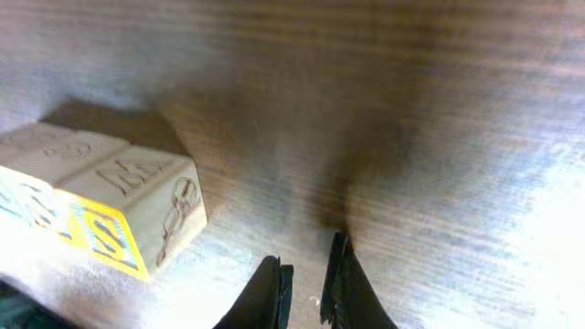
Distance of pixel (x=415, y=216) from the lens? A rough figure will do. 8 cm
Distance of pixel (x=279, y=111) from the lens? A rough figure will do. 8 cm
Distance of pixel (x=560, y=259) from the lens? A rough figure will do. 7 cm
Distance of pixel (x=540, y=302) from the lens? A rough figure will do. 8 cm
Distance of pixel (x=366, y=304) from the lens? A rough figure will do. 6 cm
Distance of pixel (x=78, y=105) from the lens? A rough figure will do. 12 cm
